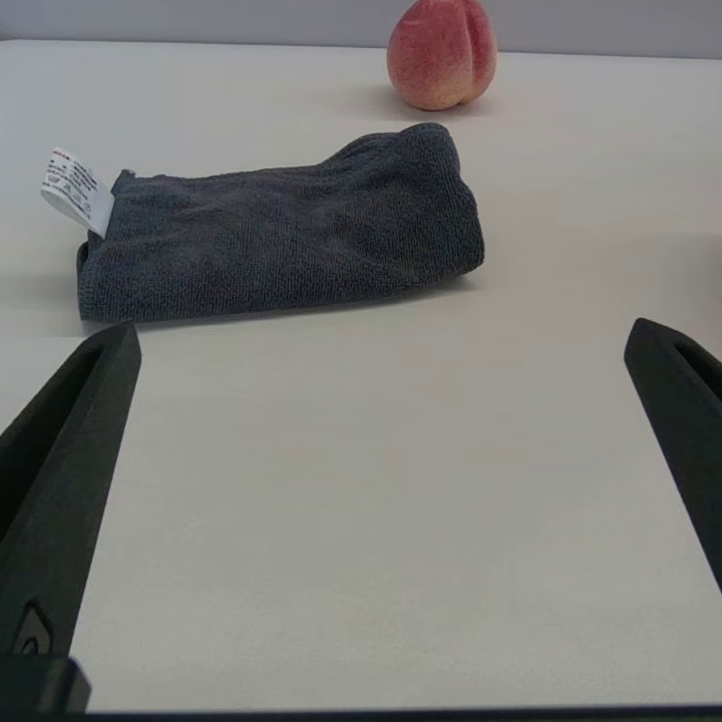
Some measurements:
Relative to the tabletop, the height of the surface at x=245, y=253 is 2cm.
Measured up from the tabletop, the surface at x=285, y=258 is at 2cm.
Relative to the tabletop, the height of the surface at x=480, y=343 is 0cm.
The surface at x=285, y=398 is 0cm above the tabletop.
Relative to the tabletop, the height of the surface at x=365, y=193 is 3cm.
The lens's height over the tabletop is 18cm.
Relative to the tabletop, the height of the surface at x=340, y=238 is 2cm.
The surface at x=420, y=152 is 5cm above the tabletop.
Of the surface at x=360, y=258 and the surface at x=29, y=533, the surface at x=360, y=258 is lower.
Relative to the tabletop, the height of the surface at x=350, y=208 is 3cm.
